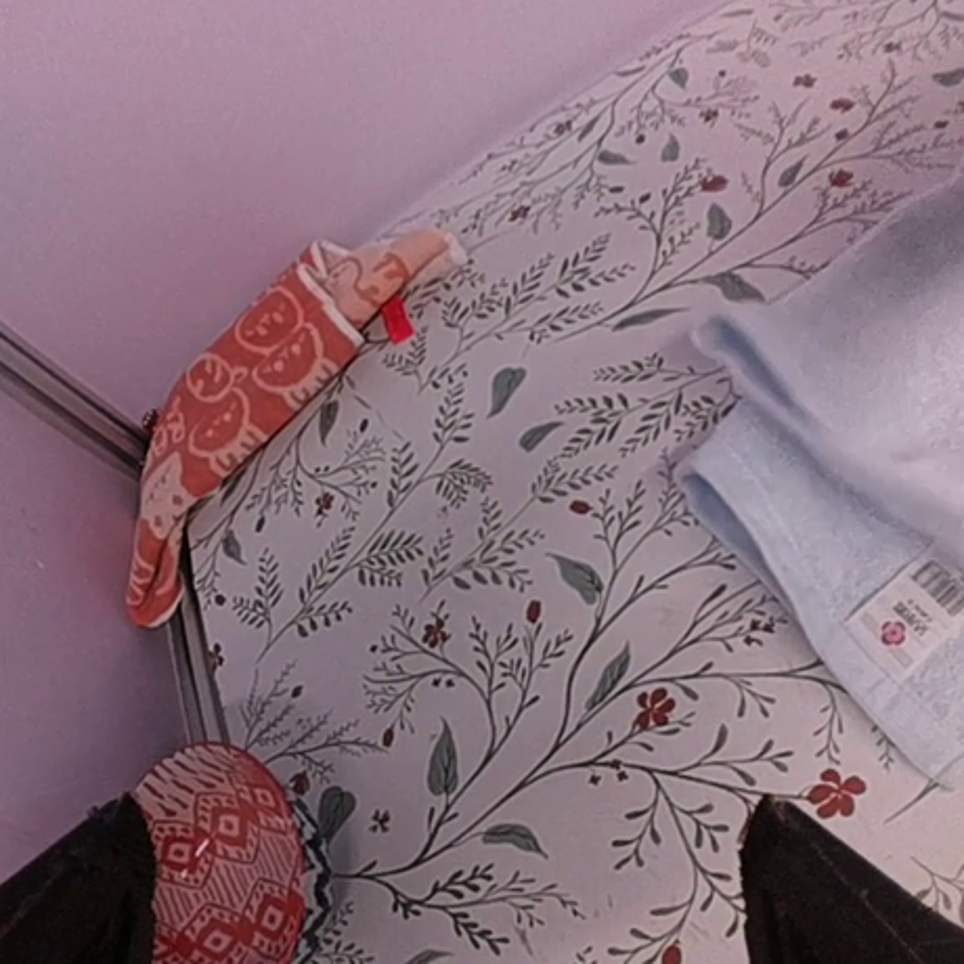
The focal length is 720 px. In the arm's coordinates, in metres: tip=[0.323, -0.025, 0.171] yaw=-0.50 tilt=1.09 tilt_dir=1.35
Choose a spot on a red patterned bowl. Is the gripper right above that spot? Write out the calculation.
Red patterned bowl: at (221, 877)
Going straight down, the gripper lands at: (674, 866)
Offset right in the image: about -0.134 m
Offset up in the image: about -0.004 m
Image right, in the arm's axes = (cos(yaw), sin(yaw)) = (cos(-0.50), sin(-0.50)) = (0.878, -0.479)
Image up, in the arm's axes = (-sin(yaw), cos(yaw)) = (0.479, 0.878)
Move = offset right * image right + offset up * image up = -0.134 * (0.878, -0.479) + (-0.004) * (0.479, 0.878) = (-0.120, 0.061) m
Target = tip + move = (0.323, -0.025) + (-0.120, 0.061) = (0.203, 0.036) m
Length of the move = sqrt((-0.120)^2 + 0.061^2) = 0.135 m
Lined up (within 0.02 m)? 0.135 >= 0.02, so no
